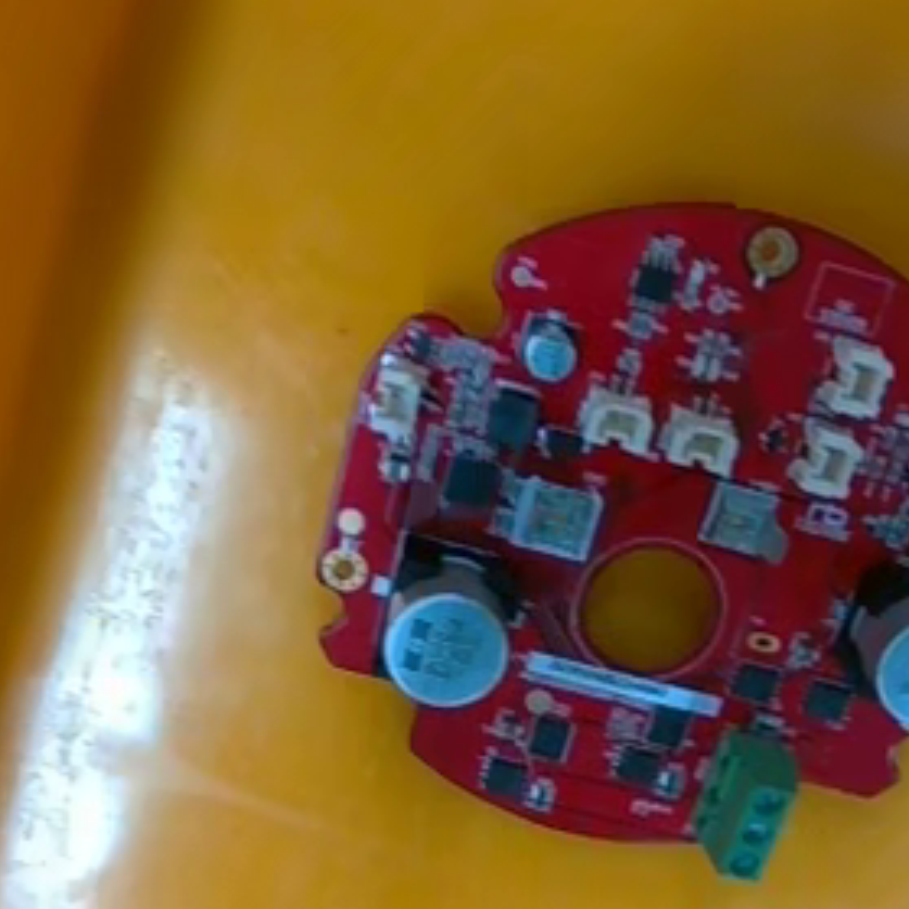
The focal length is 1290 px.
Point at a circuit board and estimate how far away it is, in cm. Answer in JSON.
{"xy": [799, 418], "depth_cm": 16.5}
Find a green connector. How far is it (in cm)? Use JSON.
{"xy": [744, 803], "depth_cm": 17.2}
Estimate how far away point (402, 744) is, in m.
0.188
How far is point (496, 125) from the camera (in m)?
0.169
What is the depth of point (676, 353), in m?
0.162
